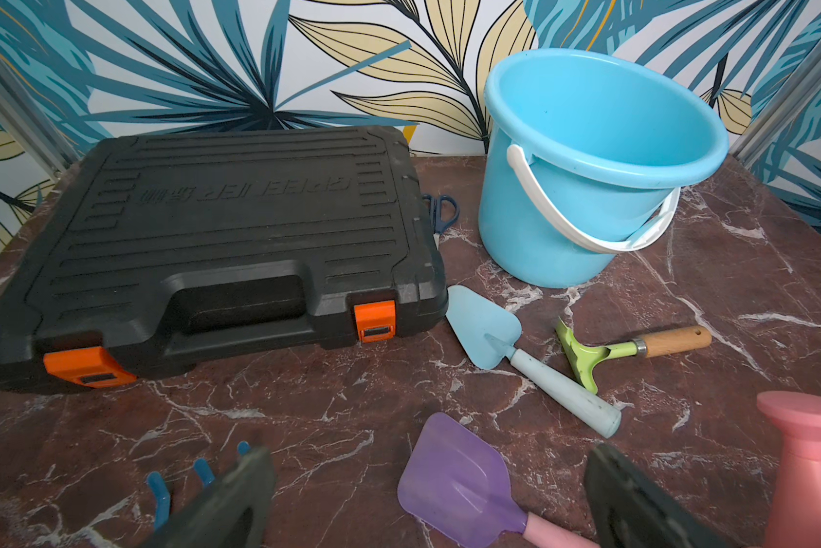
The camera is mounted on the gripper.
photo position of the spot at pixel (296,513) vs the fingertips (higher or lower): lower
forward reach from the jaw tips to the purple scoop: 10.2 centimeters
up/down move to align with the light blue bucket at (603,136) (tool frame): 4.6 centimeters up
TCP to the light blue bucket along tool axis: 36.4 centimeters
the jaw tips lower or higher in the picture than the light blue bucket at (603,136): lower
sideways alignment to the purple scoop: 2.1 centimeters right
